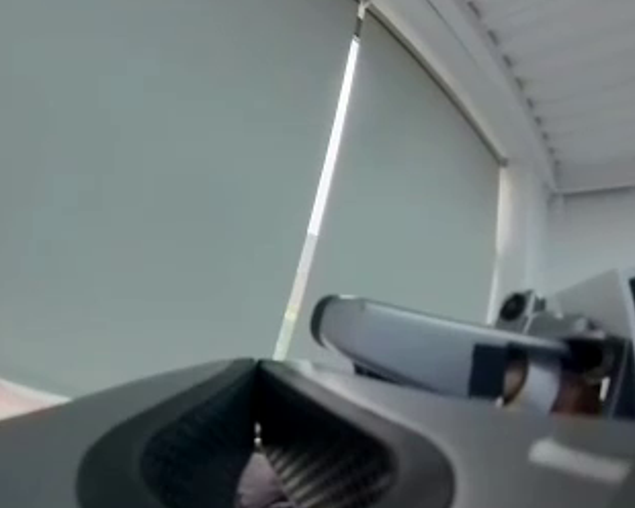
1. Would you say pixel (271, 240) or pixel (103, 125) is farther from the camera? Tell me briefly.
Between pixel (103, 125) and pixel (271, 240), the one that lies farther from the camera is pixel (271, 240).
2. Is it pixel (230, 306) or pixel (74, 103) that's closer to the camera? Tell me briefly.
Pixel (230, 306) and pixel (74, 103) differ in depth, and the closer of them is pixel (74, 103).
3. For this image, is pixel (365, 265) less than 230 centimeters away from the camera? Reply YES or NO.
YES.
4. Please determine whether pixel (500, 275) is closer to the camera than pixel (105, 201). Reply YES or NO.
NO.
5. For the log: distance between pixel (74, 103) and pixel (365, 265)? [cm] Tell me briefly.
Going straight from pixel (74, 103) to pixel (365, 265) covers 110.6 centimeters.
6. Give me the direct distance from pixel (500, 275) to pixel (271, 240). [cm] Tell me briefly.
Measured point to point, pixel (500, 275) and pixel (271, 240) are 197.7 centimeters apart.
